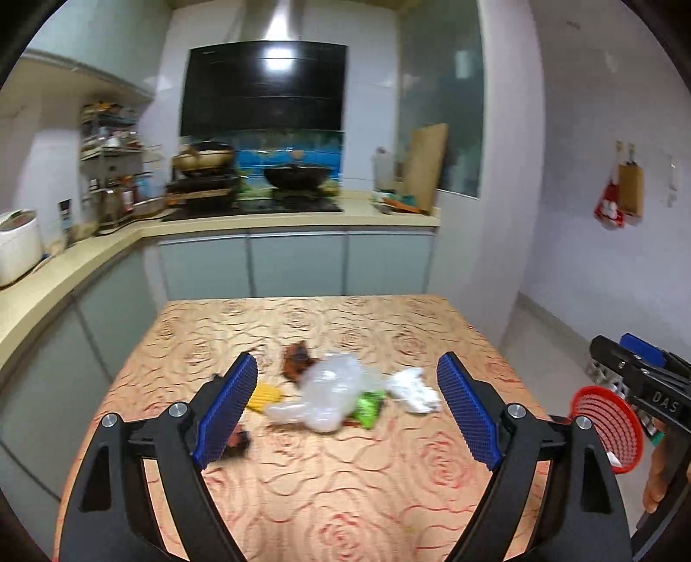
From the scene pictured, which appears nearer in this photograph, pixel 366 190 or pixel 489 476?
pixel 489 476

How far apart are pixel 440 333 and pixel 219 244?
2.553ft

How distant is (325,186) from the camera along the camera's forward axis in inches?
54.43

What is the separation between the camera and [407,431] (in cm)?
28.2

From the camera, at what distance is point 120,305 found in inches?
24.51

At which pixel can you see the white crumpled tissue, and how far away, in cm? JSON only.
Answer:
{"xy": [413, 389], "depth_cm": 30.5}

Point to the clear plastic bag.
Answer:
(333, 389)

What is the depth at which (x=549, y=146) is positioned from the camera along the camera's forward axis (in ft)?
4.815

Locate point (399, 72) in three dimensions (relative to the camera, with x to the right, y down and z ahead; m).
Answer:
(0.316, -1.244, 1.152)

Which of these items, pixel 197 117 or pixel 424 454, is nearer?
pixel 424 454

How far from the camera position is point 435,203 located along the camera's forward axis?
3.385 feet

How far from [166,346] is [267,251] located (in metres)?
0.593

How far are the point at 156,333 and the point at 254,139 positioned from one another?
3.848 ft

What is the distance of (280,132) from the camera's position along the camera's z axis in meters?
1.208

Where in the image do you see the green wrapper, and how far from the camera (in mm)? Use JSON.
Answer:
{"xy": [369, 407], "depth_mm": 286}

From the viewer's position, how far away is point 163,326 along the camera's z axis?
0.433m

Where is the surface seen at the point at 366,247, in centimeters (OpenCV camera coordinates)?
(8.3, -15.1, 101.4)

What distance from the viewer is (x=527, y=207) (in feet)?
2.619

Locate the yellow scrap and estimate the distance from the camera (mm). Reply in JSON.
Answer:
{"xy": [266, 396], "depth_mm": 302}

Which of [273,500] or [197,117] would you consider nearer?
[273,500]

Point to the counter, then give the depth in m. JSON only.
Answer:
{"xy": [302, 476], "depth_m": 0.222}

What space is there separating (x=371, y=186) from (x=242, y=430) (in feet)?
4.721
